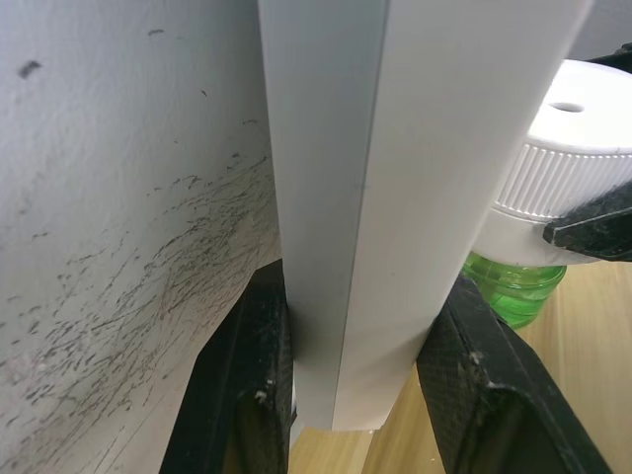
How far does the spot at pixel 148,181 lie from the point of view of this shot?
I'd say 7.6 centimeters.
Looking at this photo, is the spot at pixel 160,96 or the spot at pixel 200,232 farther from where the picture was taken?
That's the spot at pixel 200,232.
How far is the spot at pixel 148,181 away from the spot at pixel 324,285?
Roughly 4.1 centimeters.
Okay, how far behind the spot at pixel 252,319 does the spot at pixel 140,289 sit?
Around 2.1 centimeters, I think.
